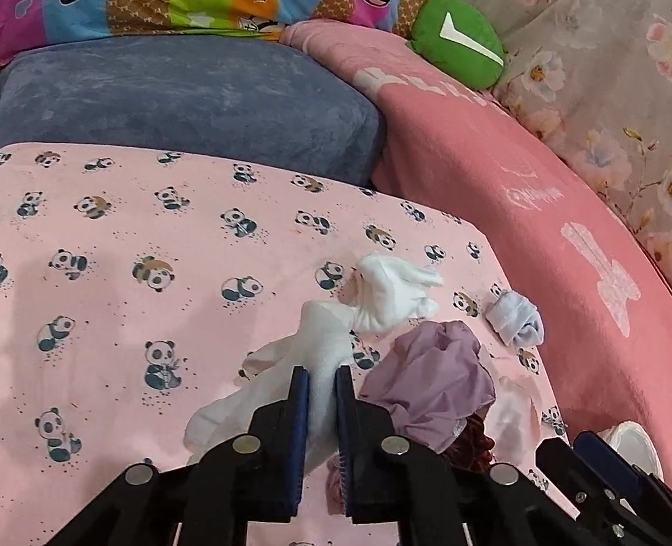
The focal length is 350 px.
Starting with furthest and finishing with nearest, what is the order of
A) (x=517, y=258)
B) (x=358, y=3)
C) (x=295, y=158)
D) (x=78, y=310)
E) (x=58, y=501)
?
1. (x=358, y=3)
2. (x=295, y=158)
3. (x=517, y=258)
4. (x=78, y=310)
5. (x=58, y=501)

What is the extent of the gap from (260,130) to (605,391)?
675 millimetres

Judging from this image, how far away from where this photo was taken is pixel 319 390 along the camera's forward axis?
0.393ft

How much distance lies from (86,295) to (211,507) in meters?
0.225

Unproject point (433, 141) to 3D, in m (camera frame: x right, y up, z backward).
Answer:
(0.174, 0.233, -0.582)

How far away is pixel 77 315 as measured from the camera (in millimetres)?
198

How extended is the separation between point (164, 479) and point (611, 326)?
0.567 meters

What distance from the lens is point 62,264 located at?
0.707 ft

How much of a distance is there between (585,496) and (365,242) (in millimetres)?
293

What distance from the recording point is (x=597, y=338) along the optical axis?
41.0cm

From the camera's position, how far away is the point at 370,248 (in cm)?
35.1

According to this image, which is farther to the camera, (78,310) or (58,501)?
(78,310)

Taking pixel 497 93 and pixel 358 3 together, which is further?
pixel 497 93

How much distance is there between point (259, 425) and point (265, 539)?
14.0 centimetres

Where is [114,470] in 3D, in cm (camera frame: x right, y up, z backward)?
(-12.8, -11.3, -15.1)

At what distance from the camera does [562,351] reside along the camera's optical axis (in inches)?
17.83

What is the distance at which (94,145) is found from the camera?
0.309m

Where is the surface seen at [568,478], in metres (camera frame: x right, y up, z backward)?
(0.106, -0.091, -0.114)

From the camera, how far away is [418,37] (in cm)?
95.7

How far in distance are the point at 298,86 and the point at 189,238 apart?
46.6 centimetres

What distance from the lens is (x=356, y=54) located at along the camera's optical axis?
707 millimetres

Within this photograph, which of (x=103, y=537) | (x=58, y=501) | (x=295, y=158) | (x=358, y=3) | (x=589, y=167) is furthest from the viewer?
(x=589, y=167)
